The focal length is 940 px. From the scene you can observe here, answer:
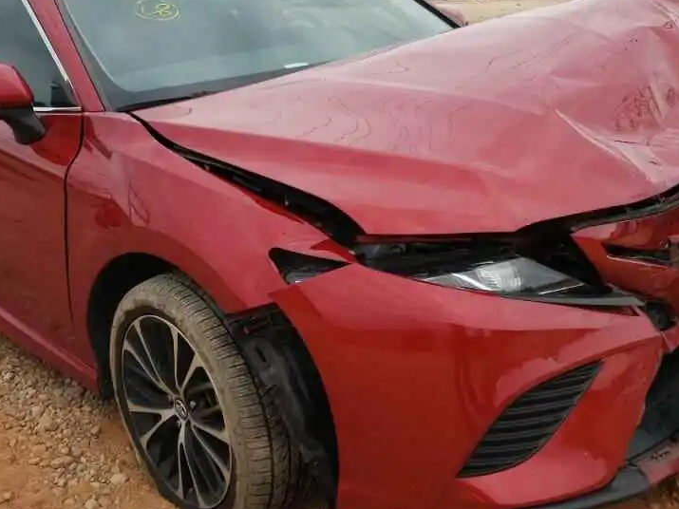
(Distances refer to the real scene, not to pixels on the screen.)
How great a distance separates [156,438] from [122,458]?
1.12 feet

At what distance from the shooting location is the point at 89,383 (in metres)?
2.96

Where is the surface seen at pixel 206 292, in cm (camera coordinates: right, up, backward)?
(-34, -10, -238)

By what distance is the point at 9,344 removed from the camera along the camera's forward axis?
377 cm

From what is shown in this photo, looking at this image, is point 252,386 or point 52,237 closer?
point 252,386

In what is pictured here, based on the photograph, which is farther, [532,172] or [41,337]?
[41,337]

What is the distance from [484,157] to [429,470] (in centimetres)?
73

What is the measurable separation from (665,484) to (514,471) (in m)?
0.85

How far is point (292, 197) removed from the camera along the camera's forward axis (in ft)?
7.35

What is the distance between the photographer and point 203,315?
7.83 feet

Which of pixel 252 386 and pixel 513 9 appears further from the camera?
pixel 513 9

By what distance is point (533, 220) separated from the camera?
209 cm

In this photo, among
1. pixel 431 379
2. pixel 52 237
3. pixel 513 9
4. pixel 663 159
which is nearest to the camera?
pixel 431 379

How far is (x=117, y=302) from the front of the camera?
2810mm

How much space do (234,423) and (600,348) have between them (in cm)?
90

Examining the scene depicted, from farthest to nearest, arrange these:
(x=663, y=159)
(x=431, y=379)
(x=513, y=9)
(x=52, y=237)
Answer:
1. (x=513, y=9)
2. (x=52, y=237)
3. (x=663, y=159)
4. (x=431, y=379)

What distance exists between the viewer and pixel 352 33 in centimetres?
334

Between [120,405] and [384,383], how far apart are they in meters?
1.08

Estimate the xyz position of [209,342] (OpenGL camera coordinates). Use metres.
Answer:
(-0.33, -0.22, -2.36)

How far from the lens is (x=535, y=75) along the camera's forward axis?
256cm

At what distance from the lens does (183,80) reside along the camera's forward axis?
285 centimetres

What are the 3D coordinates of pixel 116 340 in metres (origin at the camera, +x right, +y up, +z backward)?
(-0.65, -0.25, -2.71)

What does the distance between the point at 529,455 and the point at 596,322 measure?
12.9 inches
